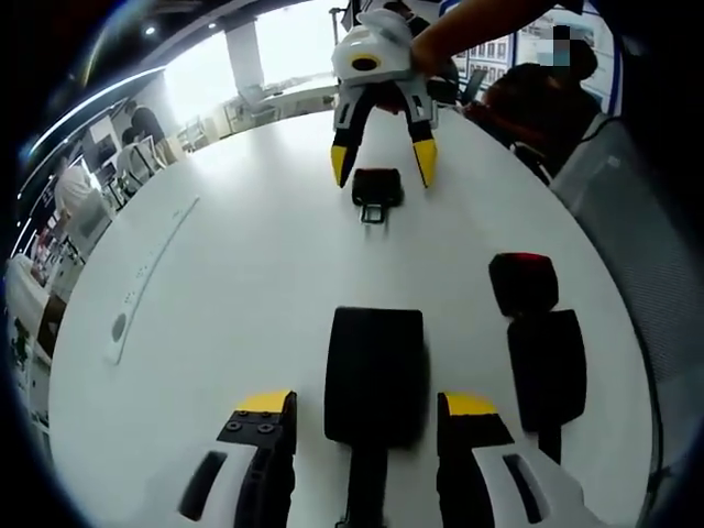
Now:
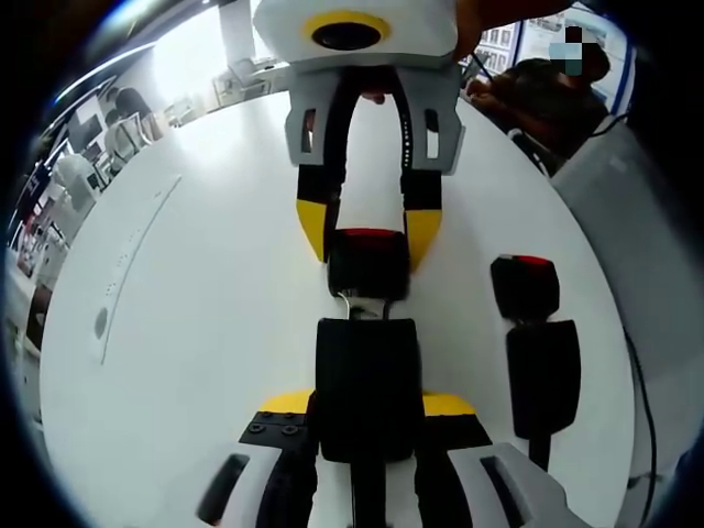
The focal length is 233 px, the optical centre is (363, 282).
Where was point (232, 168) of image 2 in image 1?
[248, 189]
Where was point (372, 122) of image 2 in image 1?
[377, 142]
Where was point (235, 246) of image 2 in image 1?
[253, 258]
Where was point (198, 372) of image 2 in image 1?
[215, 370]
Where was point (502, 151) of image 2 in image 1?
[499, 157]
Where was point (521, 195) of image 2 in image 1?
[521, 200]
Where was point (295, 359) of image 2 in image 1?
[307, 356]
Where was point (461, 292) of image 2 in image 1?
[462, 291]
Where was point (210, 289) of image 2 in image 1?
[229, 296]
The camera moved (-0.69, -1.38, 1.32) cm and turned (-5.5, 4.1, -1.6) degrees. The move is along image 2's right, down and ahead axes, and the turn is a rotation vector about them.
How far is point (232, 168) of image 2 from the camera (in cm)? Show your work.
Same point in image 1: (248, 189)
Lens distortion: too large to triangulate
Depth ≈ 24.5 cm
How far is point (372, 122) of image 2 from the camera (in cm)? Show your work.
Same point in image 1: (377, 142)
Lens distortion: too large to triangulate
Depth ≈ 29.8 cm
